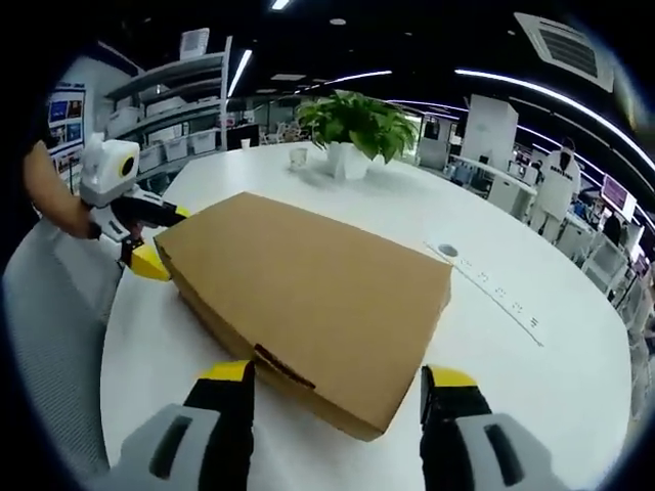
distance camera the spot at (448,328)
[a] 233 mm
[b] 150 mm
[a]
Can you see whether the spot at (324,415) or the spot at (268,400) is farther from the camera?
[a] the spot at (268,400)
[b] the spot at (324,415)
[a]
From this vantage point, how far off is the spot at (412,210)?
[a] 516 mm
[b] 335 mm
[a]
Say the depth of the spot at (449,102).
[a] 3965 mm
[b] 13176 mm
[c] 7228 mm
[a]
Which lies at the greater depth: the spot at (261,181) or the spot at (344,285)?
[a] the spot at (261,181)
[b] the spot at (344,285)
[a]
